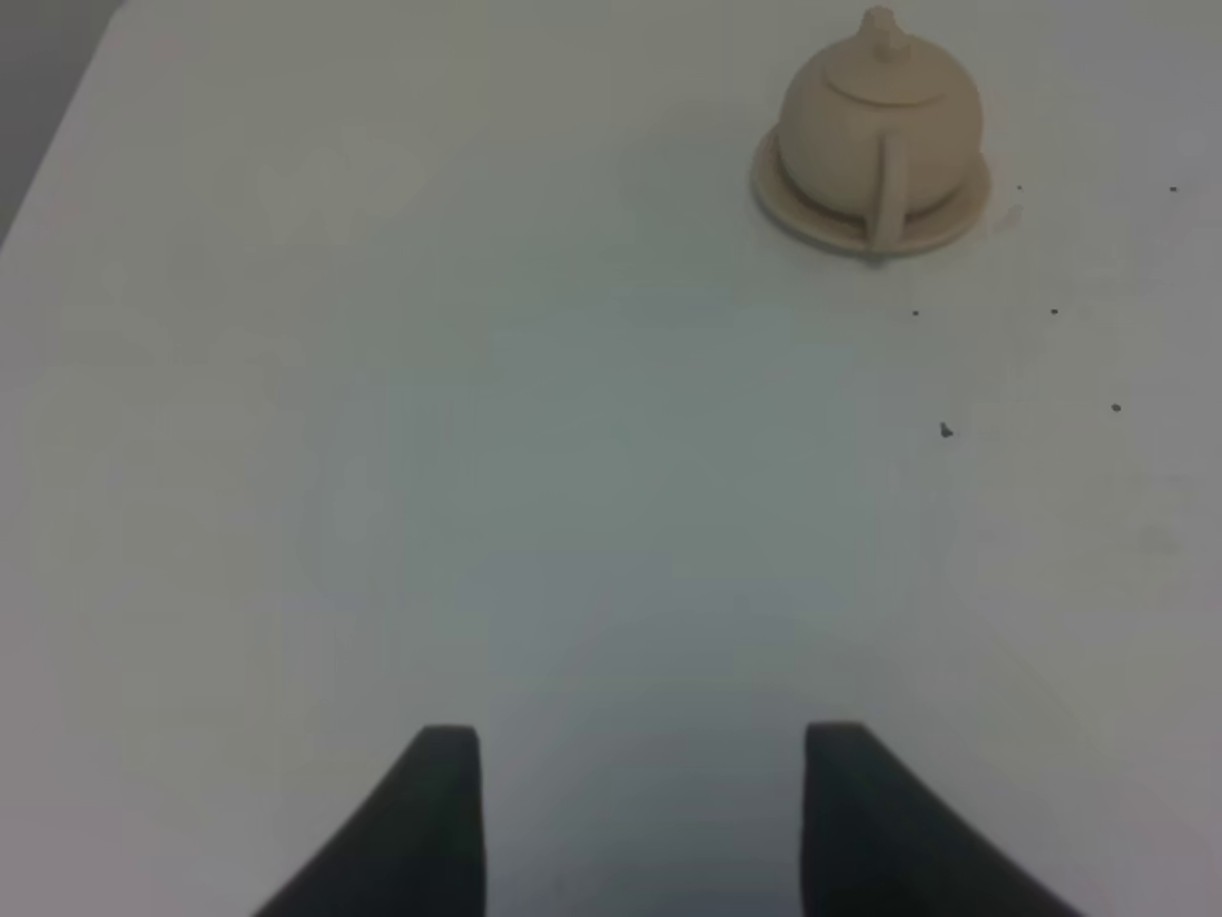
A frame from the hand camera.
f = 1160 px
How wide is the teapot seen at (881,115) from the gripper's point of view? (in metres) Round it. Leave out the unit. 0.10
What is the distance between the camera and the teapot seen at (881,115)? (in metres) Round it. Leave out the unit. 0.48
